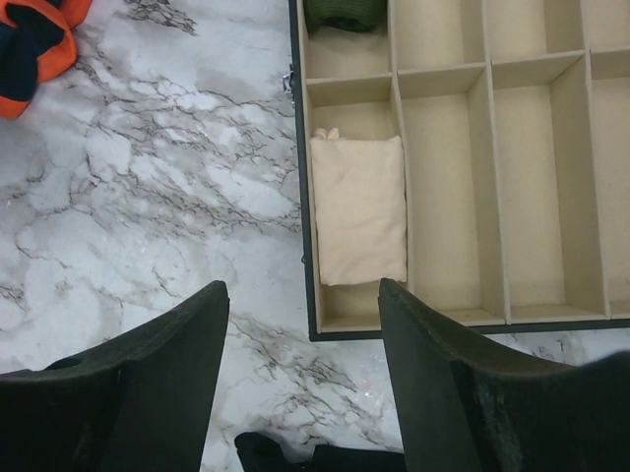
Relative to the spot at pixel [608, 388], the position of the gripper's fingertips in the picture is higher.
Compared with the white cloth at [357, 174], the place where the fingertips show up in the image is lower.
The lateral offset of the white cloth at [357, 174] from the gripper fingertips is 3.2 centimetres right.
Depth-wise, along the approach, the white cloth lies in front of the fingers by 10.6 centimetres.
